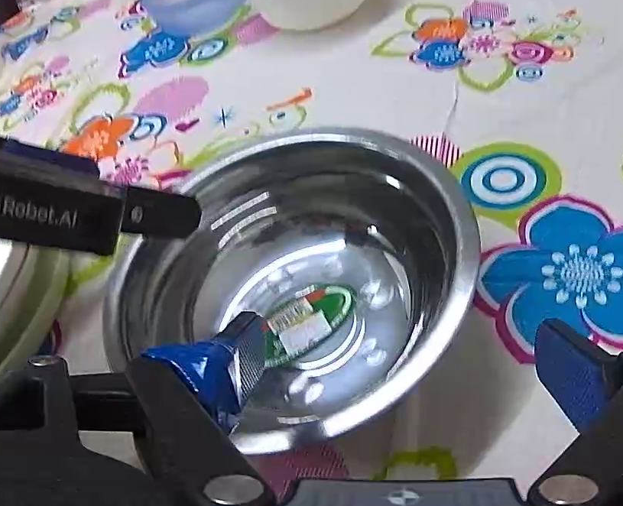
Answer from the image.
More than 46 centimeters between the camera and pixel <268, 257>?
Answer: Nope.
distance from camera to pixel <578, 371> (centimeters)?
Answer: Approx. 10.5 centimeters.
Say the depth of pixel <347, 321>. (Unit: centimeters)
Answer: Approx. 22.0 centimeters.
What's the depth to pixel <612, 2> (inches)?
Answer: Approx. 12.7 inches.
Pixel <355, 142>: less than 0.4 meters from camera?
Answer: Yep.
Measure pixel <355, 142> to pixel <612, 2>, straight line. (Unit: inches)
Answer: Approx. 10.1 inches.
